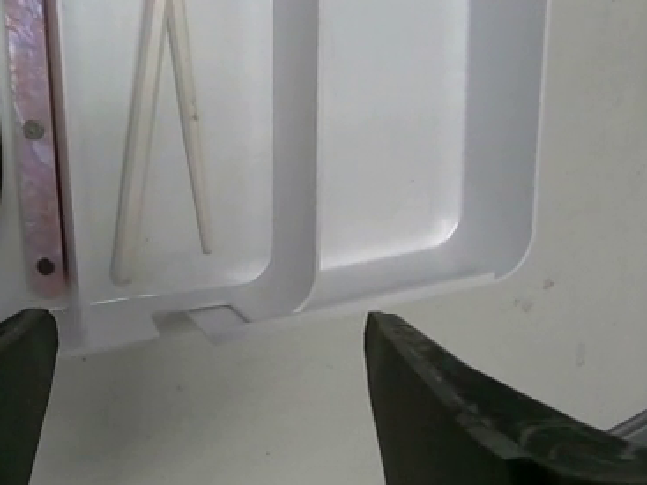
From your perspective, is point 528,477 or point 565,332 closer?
point 528,477

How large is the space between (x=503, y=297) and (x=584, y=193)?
64mm

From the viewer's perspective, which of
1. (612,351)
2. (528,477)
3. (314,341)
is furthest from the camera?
(612,351)

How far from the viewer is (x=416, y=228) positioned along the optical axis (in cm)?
30.5

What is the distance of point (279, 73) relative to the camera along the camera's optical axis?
0.252m

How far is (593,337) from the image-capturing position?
38.2 cm

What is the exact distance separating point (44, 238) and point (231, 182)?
0.071 meters

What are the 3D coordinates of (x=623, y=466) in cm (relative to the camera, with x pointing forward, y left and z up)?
(7.3, -3.0, -2.2)

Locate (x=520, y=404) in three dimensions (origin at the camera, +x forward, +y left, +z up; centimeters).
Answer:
(9.7, -2.6, -2.2)

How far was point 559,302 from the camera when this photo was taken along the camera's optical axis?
0.363m

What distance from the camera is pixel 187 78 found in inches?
9.38

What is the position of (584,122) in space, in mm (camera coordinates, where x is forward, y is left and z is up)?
(339, -120, 56)

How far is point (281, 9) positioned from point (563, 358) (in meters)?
0.237

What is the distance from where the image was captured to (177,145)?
0.798ft

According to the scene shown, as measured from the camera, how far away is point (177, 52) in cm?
23.4

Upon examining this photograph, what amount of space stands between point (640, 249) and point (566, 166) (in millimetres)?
75

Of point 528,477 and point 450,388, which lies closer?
point 528,477

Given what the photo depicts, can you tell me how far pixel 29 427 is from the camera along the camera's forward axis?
130mm

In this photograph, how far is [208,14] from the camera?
23.7cm

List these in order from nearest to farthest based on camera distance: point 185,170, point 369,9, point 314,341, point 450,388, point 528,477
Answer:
point 528,477, point 450,388, point 185,170, point 369,9, point 314,341

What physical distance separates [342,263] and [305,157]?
2.50 inches

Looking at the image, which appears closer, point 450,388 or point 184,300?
point 450,388

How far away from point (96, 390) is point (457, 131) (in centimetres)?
18.2
